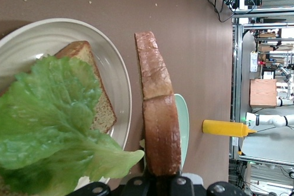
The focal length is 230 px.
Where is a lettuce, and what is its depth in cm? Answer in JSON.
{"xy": [44, 129], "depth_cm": 17.1}
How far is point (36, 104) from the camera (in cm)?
16.5
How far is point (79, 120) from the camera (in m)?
0.195
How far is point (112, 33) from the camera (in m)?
0.325
